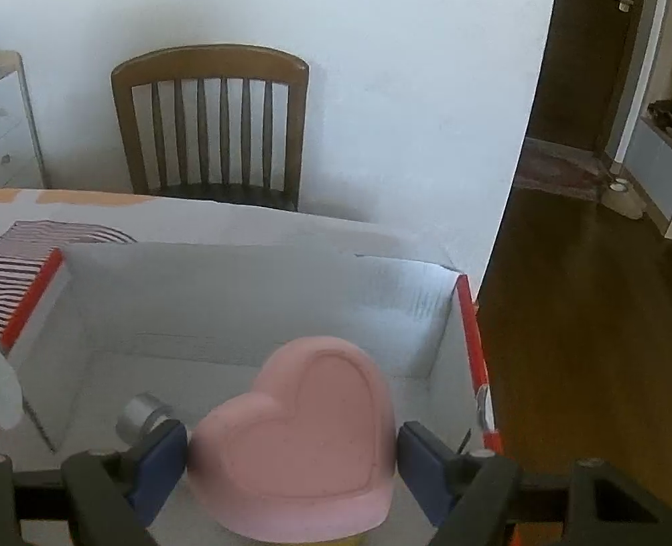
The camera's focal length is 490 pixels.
In three-dimensional space, how far apart are point (21, 125) and point (300, 218) in cm? Answer in a sentence. It's about 103.8 centimeters.
Length of the straight line joining point (196, 463) and point (9, 127) in cm? Tell me briefly. 130.7 centimeters or so.
Estimate the distance between the camera and point (196, 463). Report lengths in cm. Answer in a sentence. It's 12.1 centimeters away.
Need depth of point (356, 141) from the camera. Report lengths in cm. Tell me briefly. Around 119.0 centimeters.
depth check: point (293, 534) vs point (668, 226), which is farther
Tell me briefly. Point (668, 226).
Which is nearer to us in this shot, point (300, 218) or point (21, 125)? Answer in a sentence. Point (300, 218) is closest.
